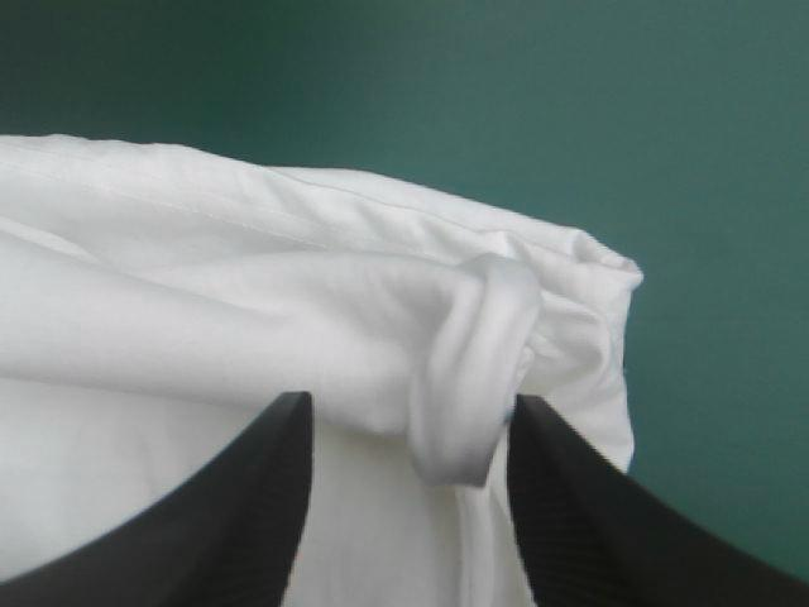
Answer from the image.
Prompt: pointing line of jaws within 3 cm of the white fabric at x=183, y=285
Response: No.

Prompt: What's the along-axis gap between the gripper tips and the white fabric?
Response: Approximately 5.3 cm.

